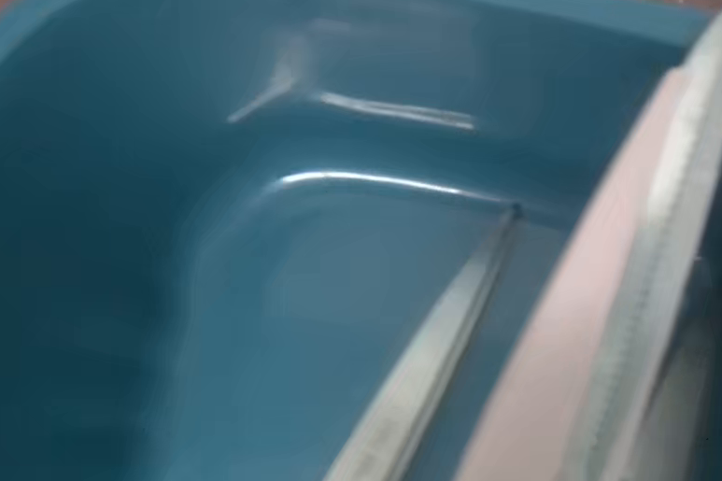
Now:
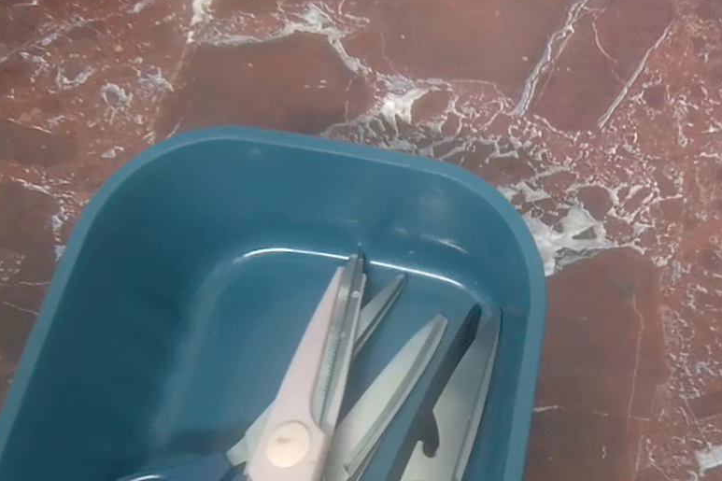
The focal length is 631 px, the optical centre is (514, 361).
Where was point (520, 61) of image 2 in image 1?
out of view
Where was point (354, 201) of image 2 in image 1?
[490, 96]
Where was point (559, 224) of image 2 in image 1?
out of view
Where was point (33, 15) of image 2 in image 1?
out of view
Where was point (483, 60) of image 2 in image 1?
out of view
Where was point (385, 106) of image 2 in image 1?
out of view
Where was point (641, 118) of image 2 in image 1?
out of view
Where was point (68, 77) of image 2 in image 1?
out of view
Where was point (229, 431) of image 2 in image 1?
out of view
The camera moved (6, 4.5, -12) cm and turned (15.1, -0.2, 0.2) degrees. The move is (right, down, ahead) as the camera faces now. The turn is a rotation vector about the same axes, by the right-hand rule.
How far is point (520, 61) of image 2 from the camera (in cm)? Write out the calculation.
Match in image 1: out of view, so can't triangulate
Estimated depth ≈ 31.7 cm
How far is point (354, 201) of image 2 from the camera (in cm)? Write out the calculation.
Match in image 1: (490, 96)
Lens distortion: small, but non-square pixels can throw off triangulation
Estimated depth ≈ 25.3 cm
